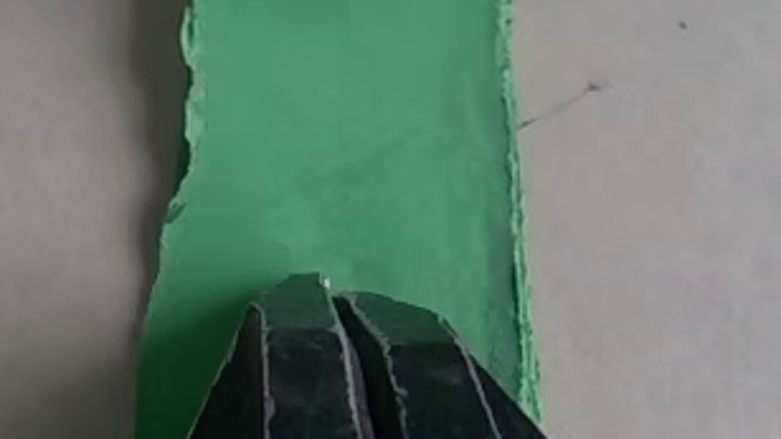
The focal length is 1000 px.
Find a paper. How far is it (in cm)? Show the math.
Location: (351, 120)
Edges: (191, 84), (514, 110)
Size in pixels = √((514 − 191)² + (110 − 84)²) = 324 px
Actual size ≈ 3.9 cm
Distance from the camera = focal length × actual size ÷ size in pixels = 1000 × 3.9 ÷ 324 = 12.0 cm
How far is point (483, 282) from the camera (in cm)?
11.0
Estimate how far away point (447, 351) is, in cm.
8.2
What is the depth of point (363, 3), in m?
0.12
